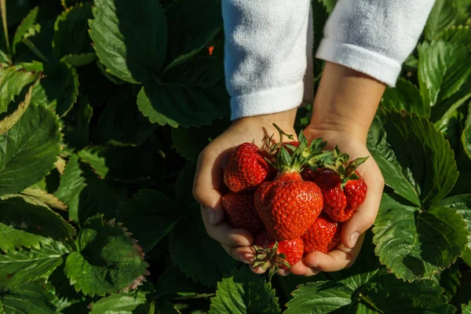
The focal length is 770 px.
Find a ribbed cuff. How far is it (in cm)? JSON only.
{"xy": [359, 60], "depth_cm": 55.7}
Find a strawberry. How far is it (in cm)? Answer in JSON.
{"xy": [290, 195], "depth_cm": 47.7}
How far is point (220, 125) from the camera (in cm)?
63.1
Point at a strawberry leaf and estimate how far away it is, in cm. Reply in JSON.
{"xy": [413, 157], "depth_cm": 58.1}
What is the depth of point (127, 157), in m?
0.639
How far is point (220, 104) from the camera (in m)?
0.611
